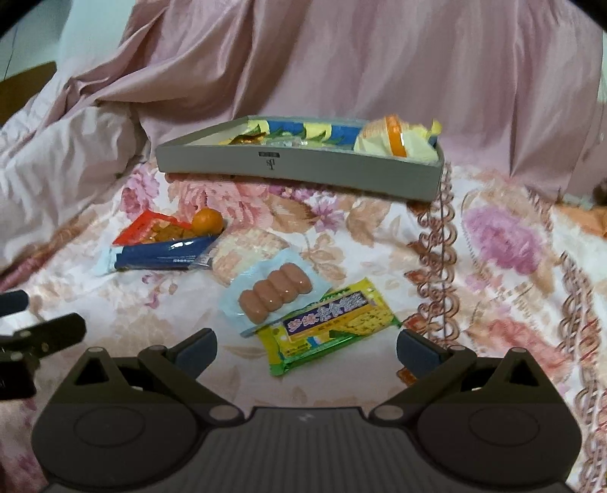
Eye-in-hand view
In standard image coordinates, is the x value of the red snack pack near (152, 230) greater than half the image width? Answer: No
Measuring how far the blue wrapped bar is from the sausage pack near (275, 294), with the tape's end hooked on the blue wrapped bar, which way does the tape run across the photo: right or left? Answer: Right
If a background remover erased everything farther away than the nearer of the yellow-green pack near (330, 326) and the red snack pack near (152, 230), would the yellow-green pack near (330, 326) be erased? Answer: No
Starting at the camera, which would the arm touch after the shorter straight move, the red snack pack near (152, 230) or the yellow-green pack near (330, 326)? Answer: The yellow-green pack
